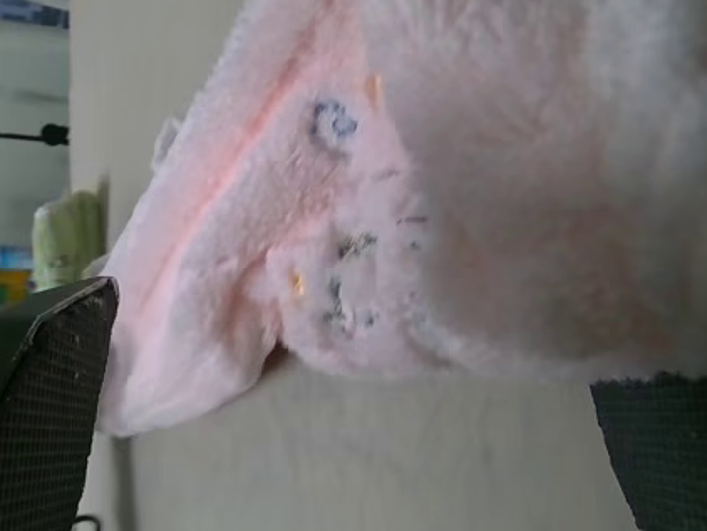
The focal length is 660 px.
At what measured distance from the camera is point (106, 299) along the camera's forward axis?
9.8 cm

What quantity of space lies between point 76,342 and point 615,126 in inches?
2.61

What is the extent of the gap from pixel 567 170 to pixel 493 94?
0.011 m

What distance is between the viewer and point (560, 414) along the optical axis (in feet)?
0.354

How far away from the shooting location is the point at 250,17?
0.139m

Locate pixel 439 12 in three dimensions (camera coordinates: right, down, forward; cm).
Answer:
(0.9, -2.8, 7.3)

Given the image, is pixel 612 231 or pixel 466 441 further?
pixel 466 441

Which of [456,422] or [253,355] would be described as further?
[253,355]

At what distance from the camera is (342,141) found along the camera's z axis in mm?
134

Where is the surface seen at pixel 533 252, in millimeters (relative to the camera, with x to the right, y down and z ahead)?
(17, -1, 67)

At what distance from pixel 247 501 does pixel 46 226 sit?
0.392 meters

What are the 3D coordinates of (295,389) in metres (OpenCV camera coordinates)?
(-0.017, 0.036, 0.193)

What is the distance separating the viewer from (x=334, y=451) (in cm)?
17.5

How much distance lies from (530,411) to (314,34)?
0.082m

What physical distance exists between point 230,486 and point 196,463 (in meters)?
0.045

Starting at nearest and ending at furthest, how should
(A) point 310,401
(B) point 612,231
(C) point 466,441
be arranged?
(B) point 612,231 < (C) point 466,441 < (A) point 310,401

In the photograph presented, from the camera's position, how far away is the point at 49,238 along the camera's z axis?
532 millimetres

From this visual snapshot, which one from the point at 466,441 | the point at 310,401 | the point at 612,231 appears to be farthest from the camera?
the point at 310,401

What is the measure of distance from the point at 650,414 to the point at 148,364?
0.174 metres

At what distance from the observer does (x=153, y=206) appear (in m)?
0.192

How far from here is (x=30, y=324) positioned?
0.235ft

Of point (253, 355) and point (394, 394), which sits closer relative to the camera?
point (394, 394)

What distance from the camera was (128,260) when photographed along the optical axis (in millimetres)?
209
